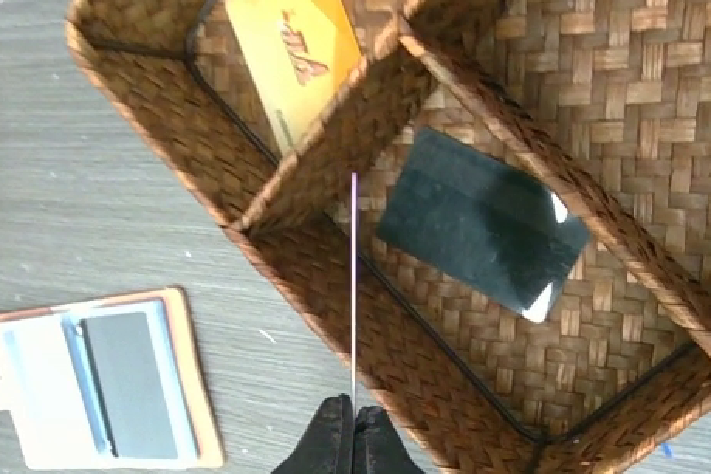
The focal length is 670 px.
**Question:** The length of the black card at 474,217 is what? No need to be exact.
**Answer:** 8cm

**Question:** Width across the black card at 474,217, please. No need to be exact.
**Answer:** 5cm

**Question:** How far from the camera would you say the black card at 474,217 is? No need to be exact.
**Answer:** 29cm

